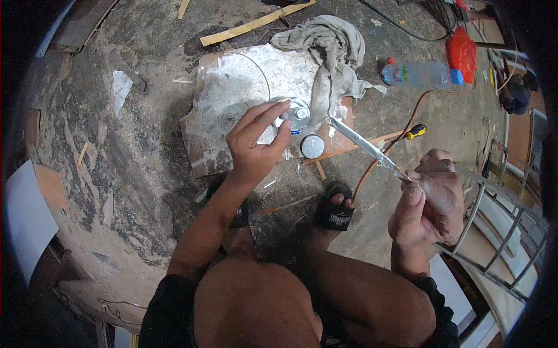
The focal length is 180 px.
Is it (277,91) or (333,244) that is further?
(333,244)

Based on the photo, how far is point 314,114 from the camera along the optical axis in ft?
1.255

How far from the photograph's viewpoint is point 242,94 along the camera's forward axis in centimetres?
34.8

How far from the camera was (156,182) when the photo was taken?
15.22 inches

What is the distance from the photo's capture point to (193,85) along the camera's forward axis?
1.048 ft

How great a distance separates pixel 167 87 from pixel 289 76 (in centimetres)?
28.1

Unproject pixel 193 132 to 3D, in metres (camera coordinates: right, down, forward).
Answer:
(-0.199, -0.105, 0.362)

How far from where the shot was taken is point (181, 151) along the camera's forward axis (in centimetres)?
37.2

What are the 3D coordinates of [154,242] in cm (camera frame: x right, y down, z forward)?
(-40.1, 20.3, 43.1)

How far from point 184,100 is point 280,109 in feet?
0.833

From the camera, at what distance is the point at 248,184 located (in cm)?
28.2

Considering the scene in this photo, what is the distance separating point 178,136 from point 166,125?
4.4cm

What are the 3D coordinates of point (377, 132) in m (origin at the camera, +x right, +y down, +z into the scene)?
(0.274, -0.131, 0.446)

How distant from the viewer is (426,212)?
12.9 centimetres

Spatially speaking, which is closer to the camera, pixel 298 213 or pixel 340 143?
pixel 340 143

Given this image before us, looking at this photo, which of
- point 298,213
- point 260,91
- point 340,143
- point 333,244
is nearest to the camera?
point 260,91

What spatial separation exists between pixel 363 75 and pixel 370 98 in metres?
0.067

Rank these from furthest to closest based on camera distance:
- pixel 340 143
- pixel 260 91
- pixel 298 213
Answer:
1. pixel 298 213
2. pixel 340 143
3. pixel 260 91

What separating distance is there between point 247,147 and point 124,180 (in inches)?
15.67

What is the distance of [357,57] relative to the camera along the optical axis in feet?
1.010

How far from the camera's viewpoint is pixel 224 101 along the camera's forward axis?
0.348 meters

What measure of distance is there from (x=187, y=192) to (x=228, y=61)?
0.331m

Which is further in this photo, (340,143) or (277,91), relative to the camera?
(340,143)
